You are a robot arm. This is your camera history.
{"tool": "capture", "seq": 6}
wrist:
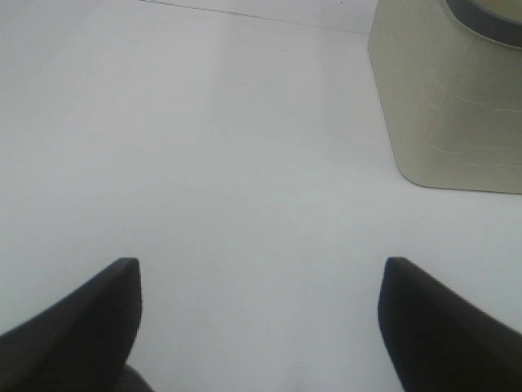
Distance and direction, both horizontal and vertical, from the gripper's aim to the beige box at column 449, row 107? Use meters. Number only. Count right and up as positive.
0.179, 0.001
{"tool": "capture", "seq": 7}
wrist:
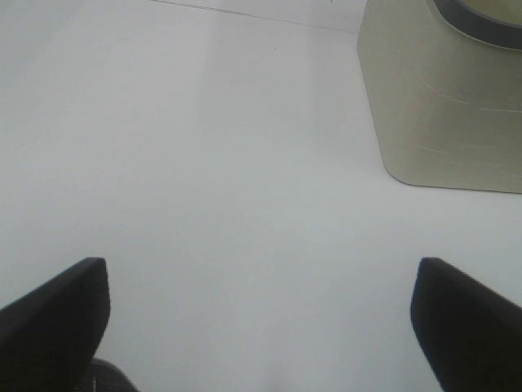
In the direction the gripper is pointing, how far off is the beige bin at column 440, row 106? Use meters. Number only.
0.276
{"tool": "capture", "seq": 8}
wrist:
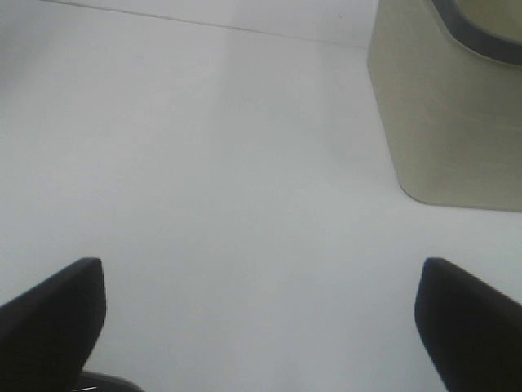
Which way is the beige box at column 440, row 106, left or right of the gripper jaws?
right
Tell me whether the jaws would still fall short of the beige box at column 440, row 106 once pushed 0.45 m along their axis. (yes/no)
No
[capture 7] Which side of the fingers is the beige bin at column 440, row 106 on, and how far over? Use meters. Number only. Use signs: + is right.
0.172
